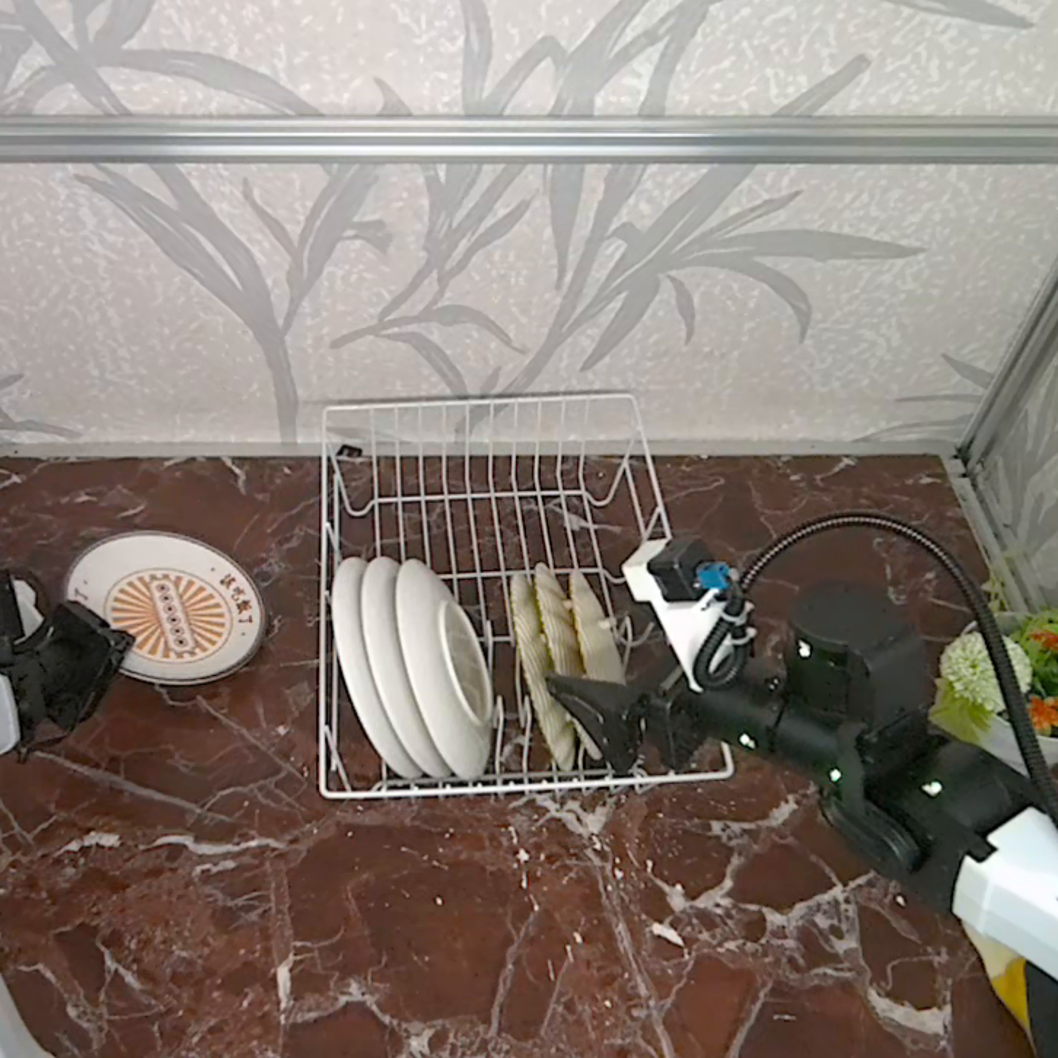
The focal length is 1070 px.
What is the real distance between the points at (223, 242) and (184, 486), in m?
0.284
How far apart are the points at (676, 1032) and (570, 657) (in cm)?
30.1
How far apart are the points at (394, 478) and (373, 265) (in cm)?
22.7
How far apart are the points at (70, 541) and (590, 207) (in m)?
0.645
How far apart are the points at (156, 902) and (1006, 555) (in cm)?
97.3
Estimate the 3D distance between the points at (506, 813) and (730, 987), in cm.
22.8
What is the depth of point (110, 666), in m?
0.940
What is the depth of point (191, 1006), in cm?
84.9
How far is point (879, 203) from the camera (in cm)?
104.8
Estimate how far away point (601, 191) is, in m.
1.036
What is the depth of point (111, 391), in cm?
121.5
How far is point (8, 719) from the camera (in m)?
0.736
